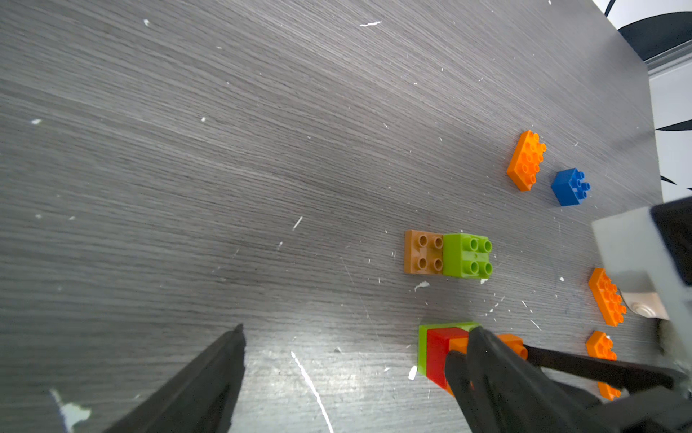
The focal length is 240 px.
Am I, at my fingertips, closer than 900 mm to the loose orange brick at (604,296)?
yes
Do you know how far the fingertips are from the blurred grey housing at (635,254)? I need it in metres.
about 0.120 m
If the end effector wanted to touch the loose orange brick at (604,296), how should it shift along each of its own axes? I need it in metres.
0.328 m right, 0.148 m down and 0.168 m forward
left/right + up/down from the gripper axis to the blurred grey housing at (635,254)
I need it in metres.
0.115 m right and 0.029 m up
